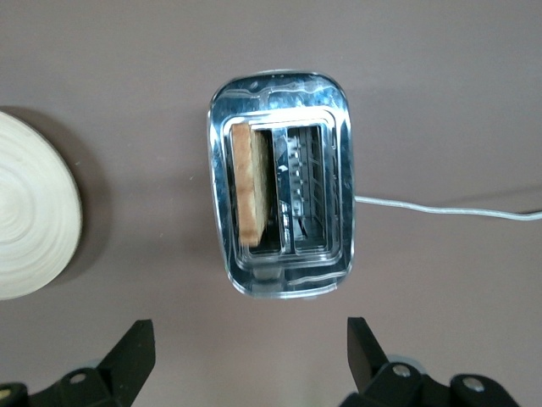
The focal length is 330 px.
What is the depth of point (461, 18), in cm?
48.4
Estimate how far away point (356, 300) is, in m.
0.580
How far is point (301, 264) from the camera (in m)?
0.371
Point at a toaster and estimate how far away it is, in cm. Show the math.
Location: (279, 279)
Opposite edges: (274, 70), (291, 297)
Size in the image = √((291 − 274)² + (297 − 70)²) = 228 px
Actual size ≈ 24.8 cm
Distance from the camera = focal length × actual size ÷ size in the image = 330 × 24.8 ÷ 228 = 35.9 cm
